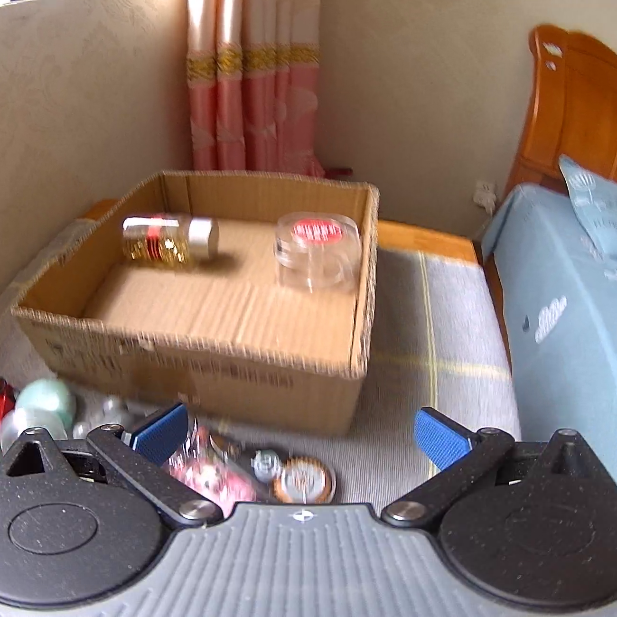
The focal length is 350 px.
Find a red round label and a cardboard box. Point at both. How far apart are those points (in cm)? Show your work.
Red round label: pixel (310, 230), depth ≈ 30.8 cm
Cardboard box: pixel (94, 296), depth ≈ 29.1 cm
Difference in the image plane ≈ 21.2 cm
Depth difference = 30.8 − 29.1 = 1.7 cm
Total distance = √(difference in the image plane² + depth difference²) = √(21.2² + 1.7²) = 21.3 cm
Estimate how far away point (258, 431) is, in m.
0.232
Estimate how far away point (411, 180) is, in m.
1.260
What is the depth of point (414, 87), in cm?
99.7
